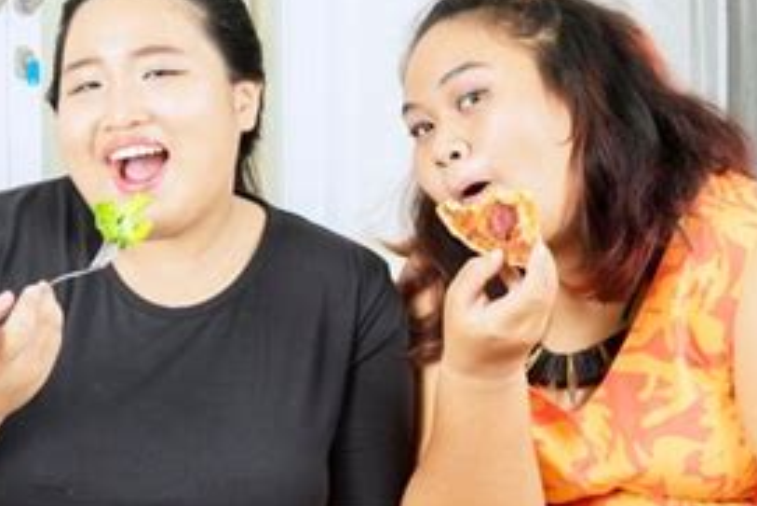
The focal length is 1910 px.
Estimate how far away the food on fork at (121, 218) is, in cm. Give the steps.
Edge pixels: (94, 222), (150, 222)
Physical size ≈ 5.0 cm
Size in pixels = 150 - 94 = 56 px
Depth = focal length * physical size / size in pixels = 1910 * 5.0 / 56 = 170.5 cm
